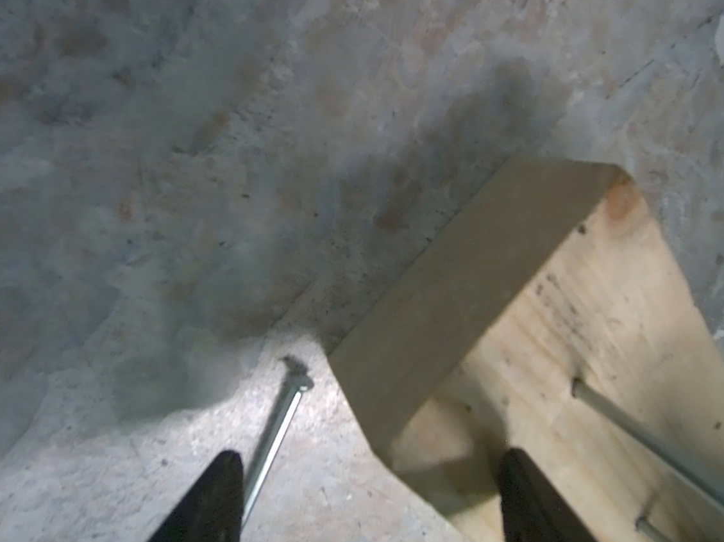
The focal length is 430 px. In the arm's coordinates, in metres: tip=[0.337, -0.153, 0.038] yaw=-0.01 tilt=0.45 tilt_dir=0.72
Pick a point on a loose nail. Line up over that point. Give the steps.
Loose nail: at (270, 437)
Spot straight below the gripper: (334, 393)
Error right in the image ~ -0.018 m
Error up in the image ~ -0.009 m
Image right, in the arm's axes = (cos(yaw), sin(yaw)) = (cos(-0.01), sin(-0.01)) = (1.000, -0.010)
Image up, in the arm's axes = (-sin(yaw), cos(yaw)) = (0.010, 1.000)
Move = error right * image right + error up * image up = -0.018 * (1.000, -0.010) + (-0.009) * (0.010, 1.000) = (-0.018, -0.009) m
New position = tip + move = (0.337, -0.153) + (-0.018, -0.009) = (0.319, -0.162) m
Length of the move = sqrt((-0.018)**2 + (-0.009)**2) = 0.02012 m
Lined up before the move (within 0.02 m)? 0.02012 >= 0.02, so no
